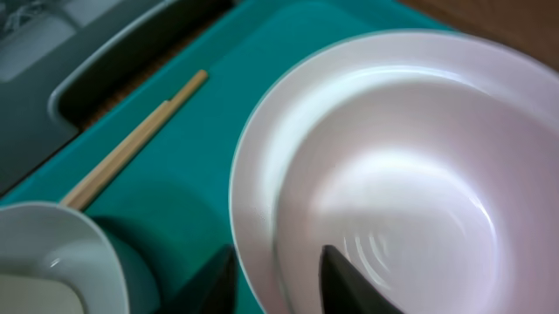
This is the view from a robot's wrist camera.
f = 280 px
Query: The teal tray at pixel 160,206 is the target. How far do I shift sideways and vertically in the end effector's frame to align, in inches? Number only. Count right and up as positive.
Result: [-2.8, -1.1]
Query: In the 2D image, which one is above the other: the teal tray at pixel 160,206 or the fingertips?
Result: the teal tray at pixel 160,206
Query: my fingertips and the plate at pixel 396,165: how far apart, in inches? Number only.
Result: 3.6
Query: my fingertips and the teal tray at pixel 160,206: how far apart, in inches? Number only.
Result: 4.1
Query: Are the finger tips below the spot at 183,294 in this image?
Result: no
